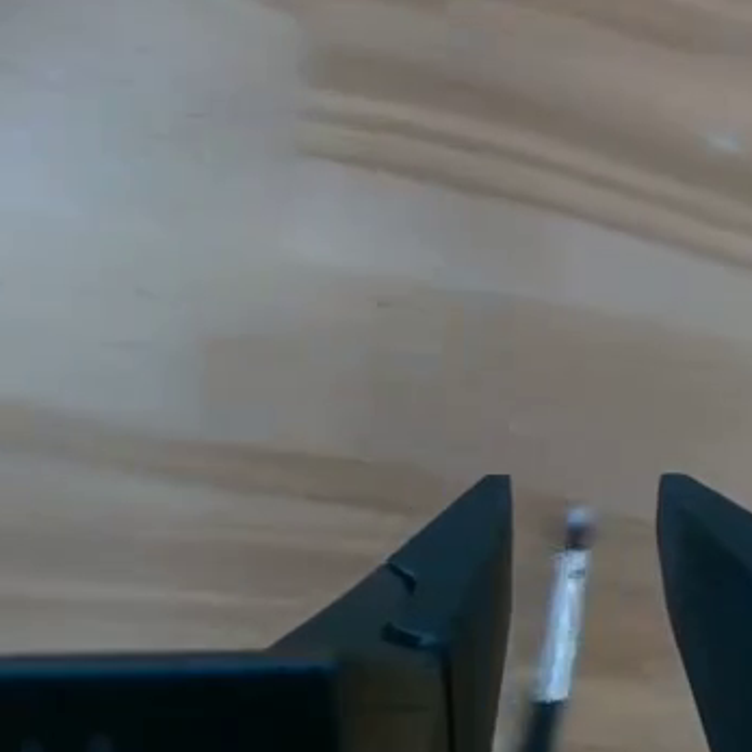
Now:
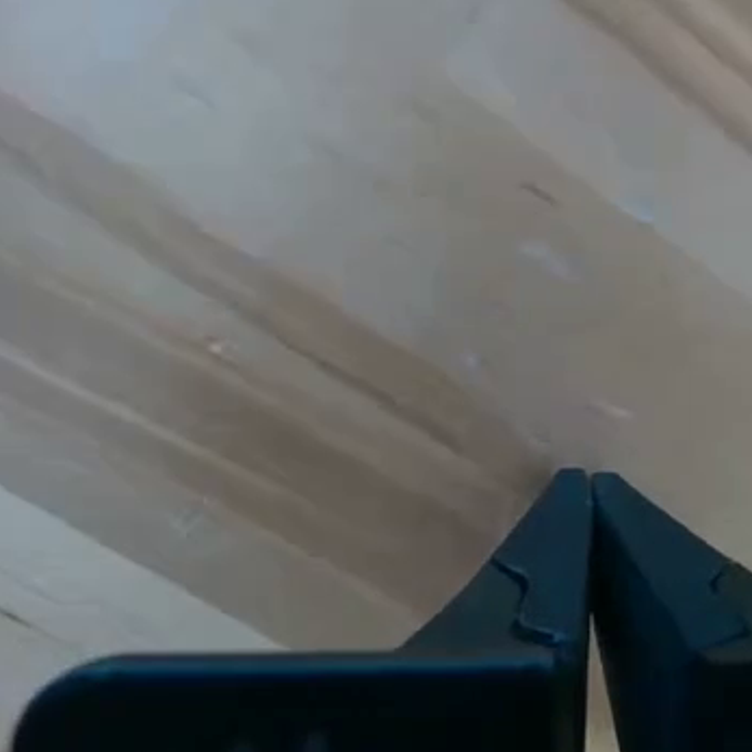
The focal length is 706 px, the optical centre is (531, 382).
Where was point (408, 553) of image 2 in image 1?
hidden
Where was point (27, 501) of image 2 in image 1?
hidden
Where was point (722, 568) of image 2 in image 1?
on the gripper
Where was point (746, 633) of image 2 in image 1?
on the gripper
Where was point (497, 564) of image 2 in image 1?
on the gripper
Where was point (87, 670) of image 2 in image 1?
on the gripper
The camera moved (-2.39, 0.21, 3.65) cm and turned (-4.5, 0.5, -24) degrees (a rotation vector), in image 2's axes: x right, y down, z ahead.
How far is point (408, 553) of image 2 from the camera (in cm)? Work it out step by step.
In image 1: hidden, so can't triangulate
Depth by eye ≈ 10.7 cm
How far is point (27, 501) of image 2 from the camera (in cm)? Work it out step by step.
In image 1: hidden, so can't triangulate
Depth by eye ≈ 10.5 cm
